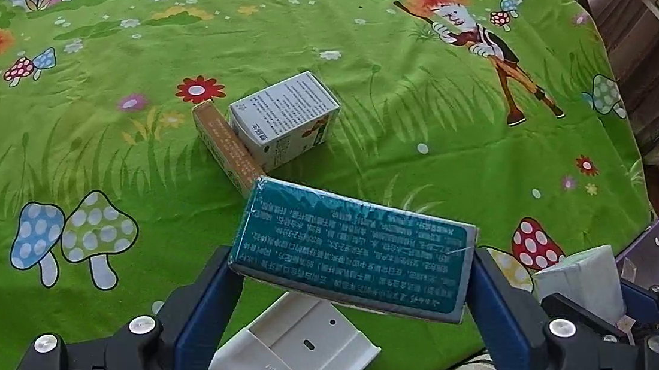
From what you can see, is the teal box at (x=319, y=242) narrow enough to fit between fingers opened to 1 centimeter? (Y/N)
N.

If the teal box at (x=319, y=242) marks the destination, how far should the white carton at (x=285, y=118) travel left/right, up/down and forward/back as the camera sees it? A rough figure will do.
Right: 3 centimeters, down: 5 centimeters, back: 13 centimeters.

